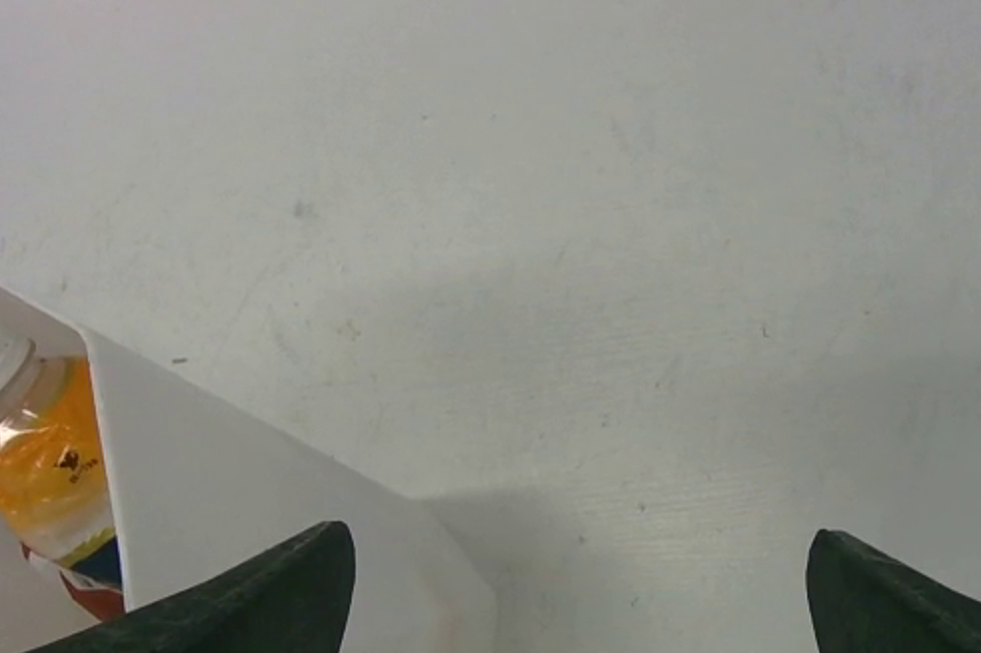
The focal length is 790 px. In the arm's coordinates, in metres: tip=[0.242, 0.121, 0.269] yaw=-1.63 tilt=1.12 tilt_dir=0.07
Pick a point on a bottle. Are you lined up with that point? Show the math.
Bottle: at (28, 418)
Going straight down, the gripper lands at: (716, 598)
Error right in the image ~ -0.168 m
Error up in the image ~ 0.041 m
Image right, in the arm's axes = (cos(yaw), sin(yaw)) = (cos(-1.63), sin(-1.63)) = (-0.059, -0.998)
Image up, in the arm's axes = (-sin(yaw), cos(yaw)) = (0.998, -0.059)
Move = error right * image right + error up * image up = -0.168 * (-0.059, -0.998) + 0.041 * (0.998, -0.059) = (0.051, 0.165) m
New position = tip + move = (0.242, 0.121) + (0.051, 0.165) = (0.293, 0.286) m
Distance to move = sqrt(0.051**2 + 0.165**2) = 0.173 m
Lined up (within 0.02 m)? 0.173 >= 0.02, so no
